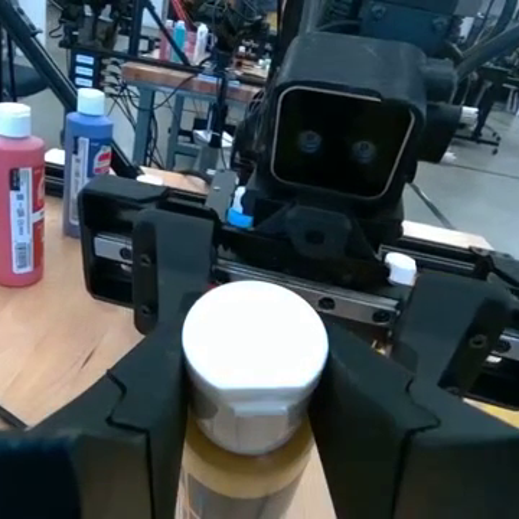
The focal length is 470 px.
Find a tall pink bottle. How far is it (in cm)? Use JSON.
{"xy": [13, 149], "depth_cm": 37.7}
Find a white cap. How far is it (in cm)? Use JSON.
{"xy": [254, 330], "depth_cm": 8.9}
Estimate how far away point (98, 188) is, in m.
0.18
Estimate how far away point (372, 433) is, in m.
0.07
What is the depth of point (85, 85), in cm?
188.2
